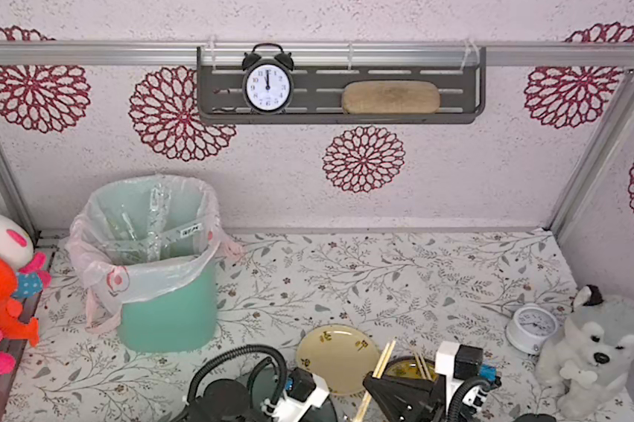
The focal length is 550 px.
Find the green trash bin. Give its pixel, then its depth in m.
(149, 243), 0.923 m
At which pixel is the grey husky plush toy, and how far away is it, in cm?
(592, 356), 85.5 cm
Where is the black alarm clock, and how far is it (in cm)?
(267, 86), 91.5 cm
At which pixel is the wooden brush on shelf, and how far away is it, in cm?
(357, 97), 92.5 cm
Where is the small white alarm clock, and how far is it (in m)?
(532, 324), 1.034 m
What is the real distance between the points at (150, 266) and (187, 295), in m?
0.070
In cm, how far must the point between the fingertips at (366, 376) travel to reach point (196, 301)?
29.1
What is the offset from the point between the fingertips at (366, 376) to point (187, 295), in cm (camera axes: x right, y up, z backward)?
-24.6, 9.9, -14.9
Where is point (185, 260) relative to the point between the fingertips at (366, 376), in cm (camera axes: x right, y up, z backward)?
-24.8, 15.0, -14.5
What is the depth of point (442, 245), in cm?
122.0
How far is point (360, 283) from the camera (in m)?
1.153
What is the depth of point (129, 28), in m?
0.927
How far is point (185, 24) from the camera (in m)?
0.923
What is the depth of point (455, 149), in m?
1.133
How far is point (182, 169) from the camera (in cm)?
115.5
